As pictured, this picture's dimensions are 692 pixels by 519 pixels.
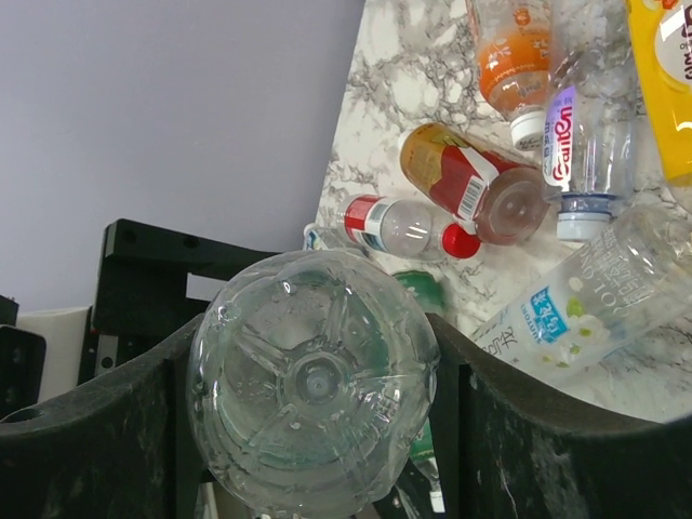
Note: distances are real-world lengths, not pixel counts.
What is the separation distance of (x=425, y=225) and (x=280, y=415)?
14.89 inches

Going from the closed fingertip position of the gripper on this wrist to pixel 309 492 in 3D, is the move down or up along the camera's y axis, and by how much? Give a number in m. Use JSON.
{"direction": "down", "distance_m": 0.037}

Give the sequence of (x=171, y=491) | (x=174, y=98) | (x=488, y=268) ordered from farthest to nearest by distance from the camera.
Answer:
(x=174, y=98) → (x=488, y=268) → (x=171, y=491)

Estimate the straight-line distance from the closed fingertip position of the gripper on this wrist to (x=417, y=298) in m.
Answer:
0.322

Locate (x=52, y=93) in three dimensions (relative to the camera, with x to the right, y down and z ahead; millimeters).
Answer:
(-407, -230, 640)

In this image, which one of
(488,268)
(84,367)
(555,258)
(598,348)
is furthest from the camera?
(488,268)

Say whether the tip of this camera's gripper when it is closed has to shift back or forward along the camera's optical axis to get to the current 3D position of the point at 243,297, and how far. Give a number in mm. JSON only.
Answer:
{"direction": "back", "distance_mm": 32}

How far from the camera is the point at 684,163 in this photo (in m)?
0.244

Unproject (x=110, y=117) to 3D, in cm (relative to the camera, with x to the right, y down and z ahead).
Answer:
(-34.4, -20.8, 67.9)

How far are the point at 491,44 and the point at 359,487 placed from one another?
34.7cm

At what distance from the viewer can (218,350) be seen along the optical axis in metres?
0.114

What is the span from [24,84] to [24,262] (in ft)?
0.863

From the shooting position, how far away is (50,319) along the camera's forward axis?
235 mm

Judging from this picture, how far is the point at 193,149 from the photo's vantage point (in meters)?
0.741

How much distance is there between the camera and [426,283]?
474 mm

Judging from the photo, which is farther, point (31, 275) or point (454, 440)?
point (31, 275)

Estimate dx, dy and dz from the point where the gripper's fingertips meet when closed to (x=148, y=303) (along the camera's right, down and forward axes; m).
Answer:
(-0.103, 0.005, 0.113)

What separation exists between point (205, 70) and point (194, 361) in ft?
2.254

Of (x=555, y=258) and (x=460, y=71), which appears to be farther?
(x=460, y=71)

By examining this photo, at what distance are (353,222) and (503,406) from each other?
0.479 m

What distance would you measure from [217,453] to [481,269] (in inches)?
14.54

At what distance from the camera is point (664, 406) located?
0.288m

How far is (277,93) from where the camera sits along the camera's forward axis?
754 millimetres

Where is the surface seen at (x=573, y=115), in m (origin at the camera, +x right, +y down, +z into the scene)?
(0.145, -0.092, 0.299)

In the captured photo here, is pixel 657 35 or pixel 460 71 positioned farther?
pixel 460 71

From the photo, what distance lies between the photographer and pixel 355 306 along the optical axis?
0.390 feet

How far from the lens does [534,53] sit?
34.1 centimetres
